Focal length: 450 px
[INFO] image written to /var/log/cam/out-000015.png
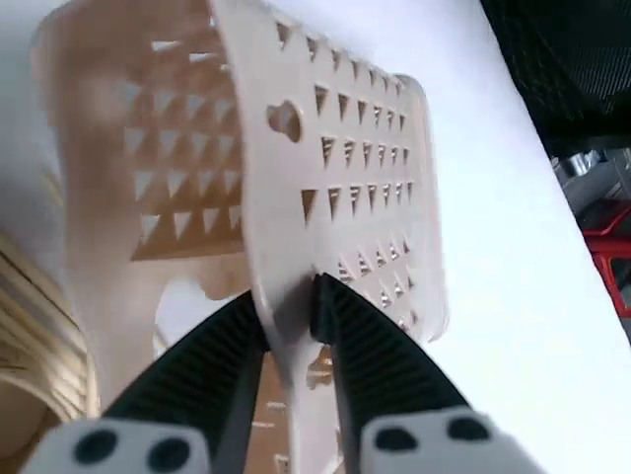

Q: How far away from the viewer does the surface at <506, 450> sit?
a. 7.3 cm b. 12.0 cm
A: a.
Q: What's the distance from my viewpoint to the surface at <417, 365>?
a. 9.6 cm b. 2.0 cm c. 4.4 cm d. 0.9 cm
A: a.
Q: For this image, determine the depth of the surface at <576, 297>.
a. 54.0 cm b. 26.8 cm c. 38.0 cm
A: c.
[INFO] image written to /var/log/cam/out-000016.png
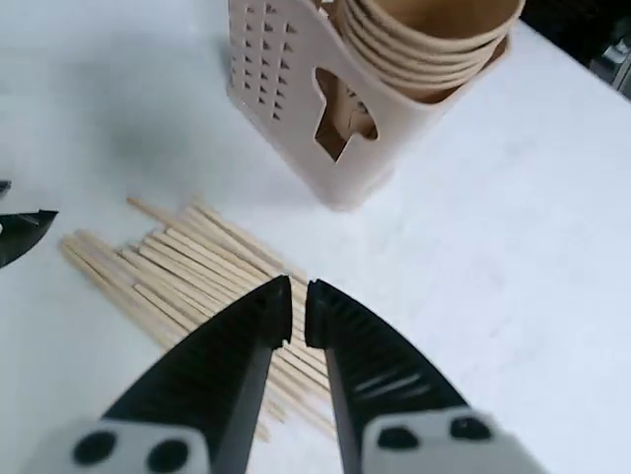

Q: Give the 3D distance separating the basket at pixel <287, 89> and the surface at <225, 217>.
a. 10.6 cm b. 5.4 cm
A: a.
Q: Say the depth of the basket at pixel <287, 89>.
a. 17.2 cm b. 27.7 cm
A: b.
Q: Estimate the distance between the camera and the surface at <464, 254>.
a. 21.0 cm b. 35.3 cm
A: b.
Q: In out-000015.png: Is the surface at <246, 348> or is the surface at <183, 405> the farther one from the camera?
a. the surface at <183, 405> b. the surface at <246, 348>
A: b.
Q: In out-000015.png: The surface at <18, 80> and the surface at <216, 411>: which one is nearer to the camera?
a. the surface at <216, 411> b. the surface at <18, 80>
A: a.
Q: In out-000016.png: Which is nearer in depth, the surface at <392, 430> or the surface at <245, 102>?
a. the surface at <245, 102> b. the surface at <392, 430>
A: b.
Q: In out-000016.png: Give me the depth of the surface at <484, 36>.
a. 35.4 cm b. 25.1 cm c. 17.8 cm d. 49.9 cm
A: c.
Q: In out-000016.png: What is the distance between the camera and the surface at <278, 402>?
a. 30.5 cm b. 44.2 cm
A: a.
